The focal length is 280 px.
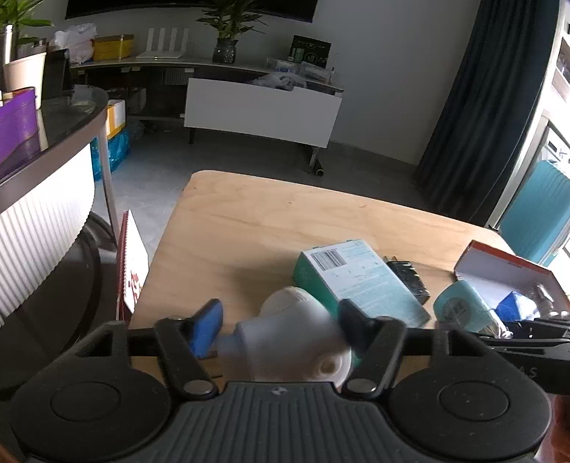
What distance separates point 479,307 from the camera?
16.5 centimetres

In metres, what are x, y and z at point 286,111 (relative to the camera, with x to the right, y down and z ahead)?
(0.006, -0.460, 0.992)

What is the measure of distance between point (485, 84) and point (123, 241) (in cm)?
156.4

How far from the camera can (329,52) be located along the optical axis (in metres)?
1.189

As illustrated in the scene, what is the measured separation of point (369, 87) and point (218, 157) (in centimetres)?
88.2

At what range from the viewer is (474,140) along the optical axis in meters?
1.060

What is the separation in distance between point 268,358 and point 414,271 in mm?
193

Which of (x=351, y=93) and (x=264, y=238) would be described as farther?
(x=351, y=93)

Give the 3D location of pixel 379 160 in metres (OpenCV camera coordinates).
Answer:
(0.570, -0.437, 1.581)

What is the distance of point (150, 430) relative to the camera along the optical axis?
0.041 metres

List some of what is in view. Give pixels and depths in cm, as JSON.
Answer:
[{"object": "white plug adapter", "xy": [293, 337], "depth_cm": 10.6}]

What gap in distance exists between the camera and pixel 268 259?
244 millimetres

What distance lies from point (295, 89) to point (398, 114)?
2.570 feet

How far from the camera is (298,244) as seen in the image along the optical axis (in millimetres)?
270

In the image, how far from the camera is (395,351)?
0.075 metres

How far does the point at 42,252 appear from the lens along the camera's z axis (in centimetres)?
28.5

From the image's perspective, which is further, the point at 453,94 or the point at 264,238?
the point at 453,94
